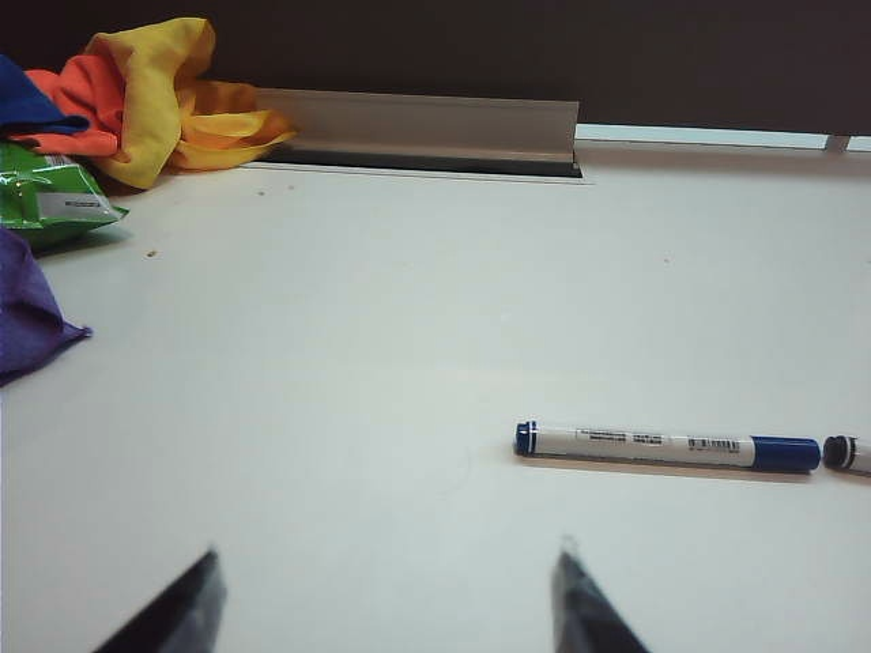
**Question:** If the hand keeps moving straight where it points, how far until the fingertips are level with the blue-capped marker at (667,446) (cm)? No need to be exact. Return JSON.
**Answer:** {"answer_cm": 17}

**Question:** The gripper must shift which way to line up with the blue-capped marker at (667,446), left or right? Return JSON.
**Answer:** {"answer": "right"}

